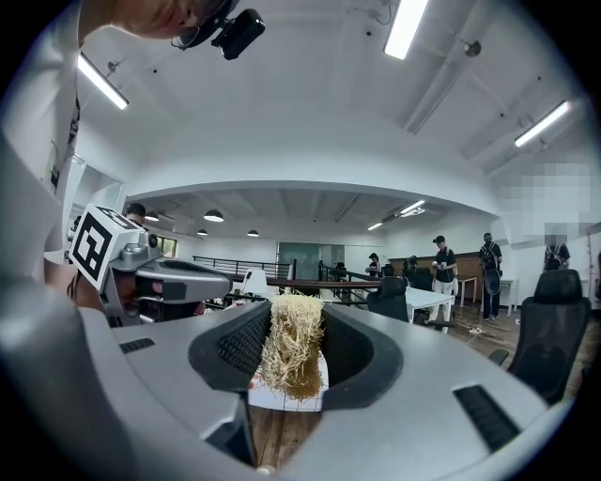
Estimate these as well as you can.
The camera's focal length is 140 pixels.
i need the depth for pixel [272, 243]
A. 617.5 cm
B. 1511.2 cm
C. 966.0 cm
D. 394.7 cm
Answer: A
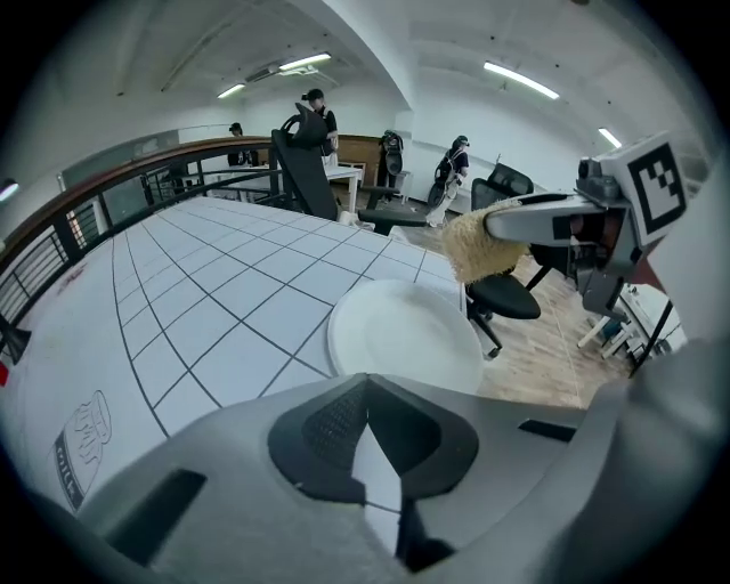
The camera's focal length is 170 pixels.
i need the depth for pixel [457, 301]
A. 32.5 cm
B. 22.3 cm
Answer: B
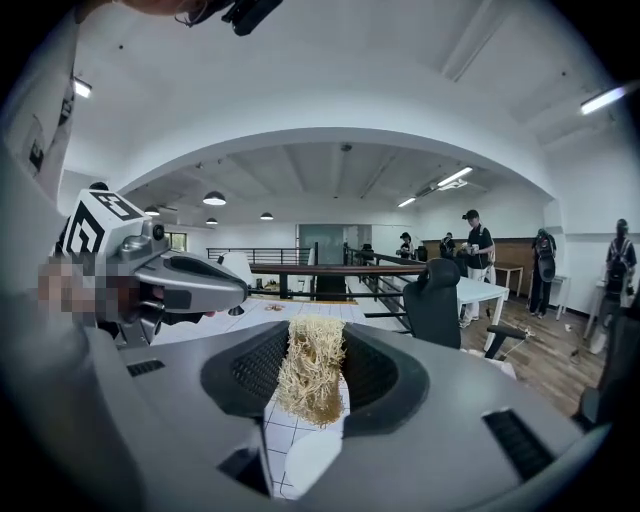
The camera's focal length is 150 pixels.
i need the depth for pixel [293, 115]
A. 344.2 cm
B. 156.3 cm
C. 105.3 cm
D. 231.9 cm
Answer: C
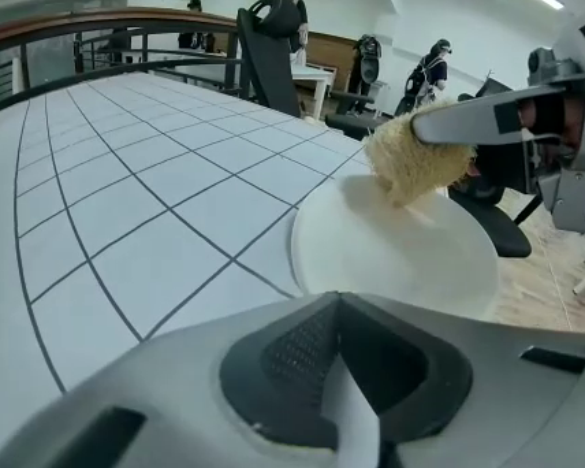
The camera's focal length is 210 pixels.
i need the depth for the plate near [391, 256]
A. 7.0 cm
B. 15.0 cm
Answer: B
